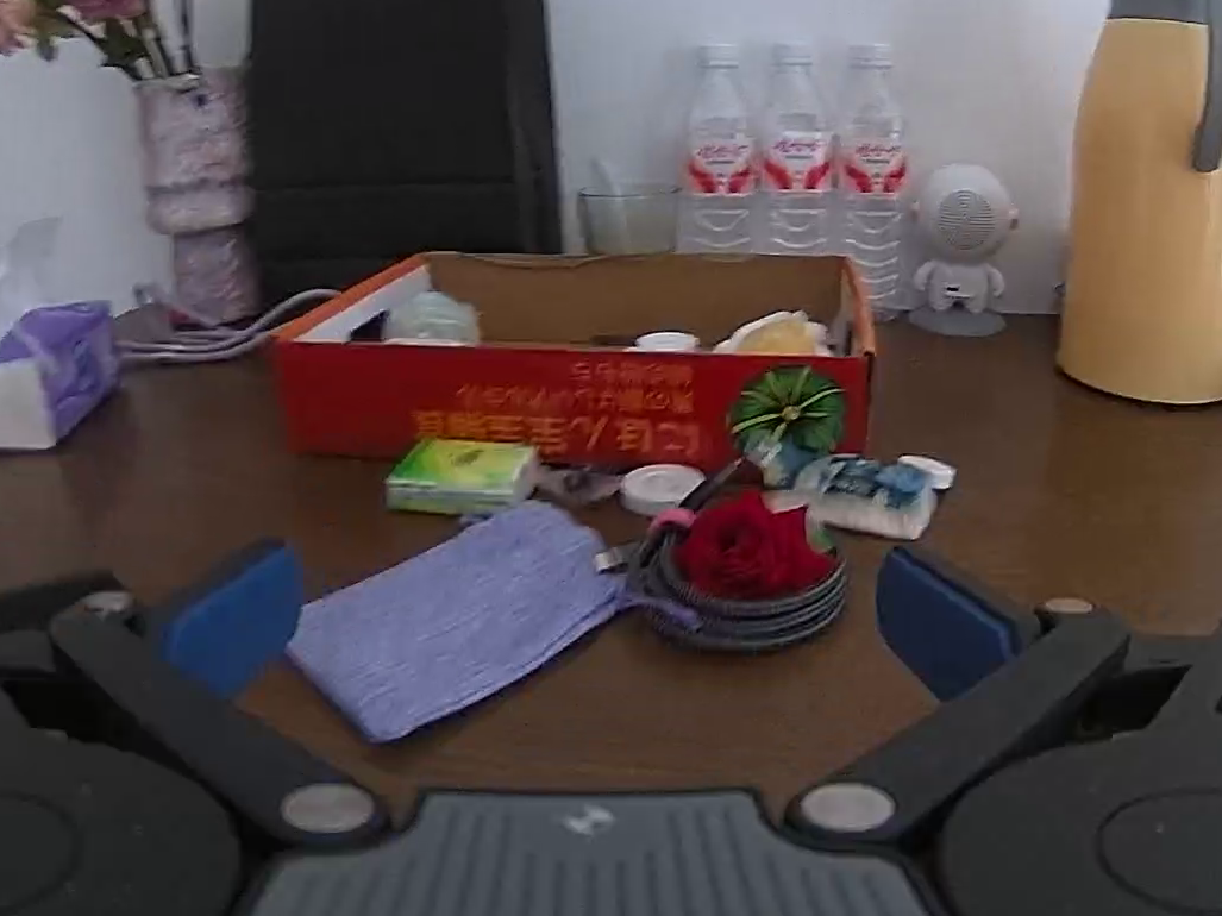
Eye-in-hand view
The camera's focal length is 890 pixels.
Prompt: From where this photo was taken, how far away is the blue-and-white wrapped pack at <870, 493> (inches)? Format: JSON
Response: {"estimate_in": 15.4}

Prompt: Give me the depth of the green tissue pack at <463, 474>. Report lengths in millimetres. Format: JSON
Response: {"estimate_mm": 425}

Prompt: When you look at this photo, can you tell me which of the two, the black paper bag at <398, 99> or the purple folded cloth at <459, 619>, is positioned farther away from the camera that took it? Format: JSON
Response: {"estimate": "black paper bag"}

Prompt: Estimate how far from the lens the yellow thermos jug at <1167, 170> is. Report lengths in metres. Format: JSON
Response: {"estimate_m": 0.458}

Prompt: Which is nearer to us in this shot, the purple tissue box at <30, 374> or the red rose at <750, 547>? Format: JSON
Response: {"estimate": "red rose"}

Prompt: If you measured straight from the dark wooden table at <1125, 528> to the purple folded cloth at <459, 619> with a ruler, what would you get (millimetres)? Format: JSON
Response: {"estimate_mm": 309}

